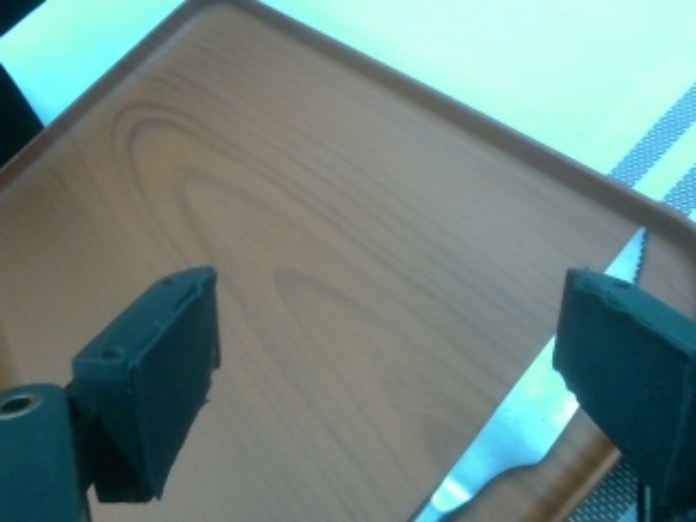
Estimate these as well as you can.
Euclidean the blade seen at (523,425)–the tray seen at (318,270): 11 centimeters
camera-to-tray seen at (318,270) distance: 22 centimeters
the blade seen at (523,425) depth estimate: 16 centimeters
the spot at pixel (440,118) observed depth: 24 centimeters
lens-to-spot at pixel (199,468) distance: 20 centimeters
